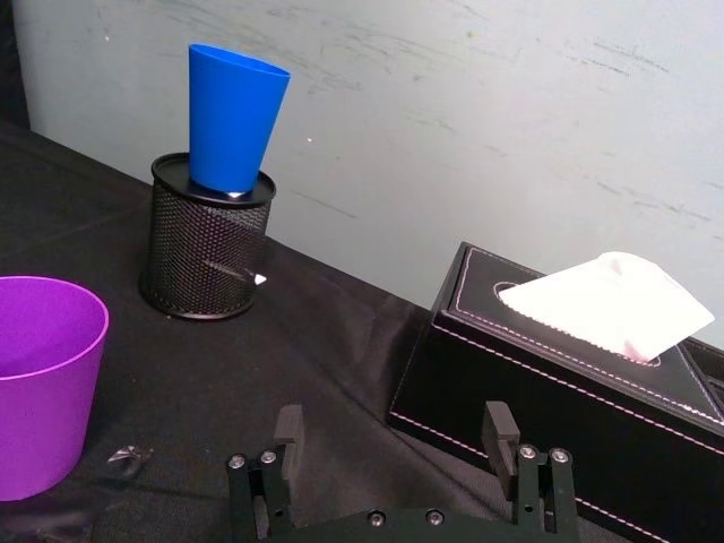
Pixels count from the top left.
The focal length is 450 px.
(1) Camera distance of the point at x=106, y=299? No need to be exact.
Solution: about 31 centimetres
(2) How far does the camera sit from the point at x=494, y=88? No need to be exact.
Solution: about 57 centimetres
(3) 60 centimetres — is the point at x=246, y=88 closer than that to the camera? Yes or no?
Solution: yes
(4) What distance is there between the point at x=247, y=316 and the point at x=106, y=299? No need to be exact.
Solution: about 10 centimetres
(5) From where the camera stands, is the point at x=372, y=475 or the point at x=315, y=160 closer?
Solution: the point at x=372, y=475
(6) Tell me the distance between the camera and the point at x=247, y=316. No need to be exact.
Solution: about 34 centimetres
